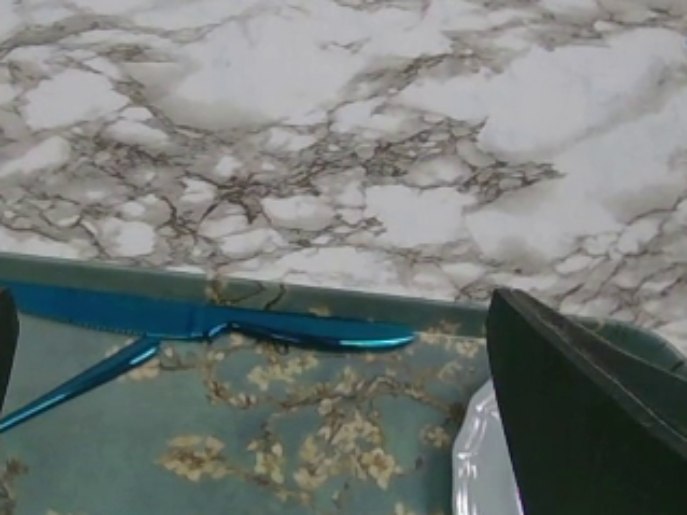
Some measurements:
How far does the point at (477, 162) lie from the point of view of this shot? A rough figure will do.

0.51 m

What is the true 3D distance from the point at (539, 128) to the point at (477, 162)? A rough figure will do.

0.05 m

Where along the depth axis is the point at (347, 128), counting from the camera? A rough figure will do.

0.50 m

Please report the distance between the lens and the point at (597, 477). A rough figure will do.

0.10 m

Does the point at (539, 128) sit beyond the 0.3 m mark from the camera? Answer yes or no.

Yes

